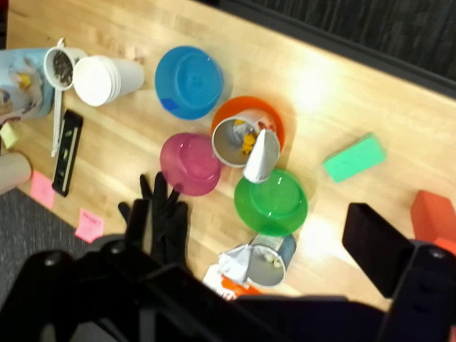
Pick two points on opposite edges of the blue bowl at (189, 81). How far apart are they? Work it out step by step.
Actual size ≈ 11.4 cm
Edge pixels: (167, 110), (208, 56)
Size in the image = sqrt((208 - 167)^2 + (110 - 56)^2) = 68 px
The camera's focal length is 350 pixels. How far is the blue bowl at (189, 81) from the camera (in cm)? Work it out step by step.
Depth = focal length * actual size / size in the image = 350 * 11.4 / 68 = 58.7 cm
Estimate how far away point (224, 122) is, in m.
0.54
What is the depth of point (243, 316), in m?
0.08
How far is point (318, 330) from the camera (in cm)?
8.4
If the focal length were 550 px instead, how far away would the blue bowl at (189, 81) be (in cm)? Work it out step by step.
Depth = focal length * actual size / size in the image = 550 * 11.4 / 68 = 92.2 cm
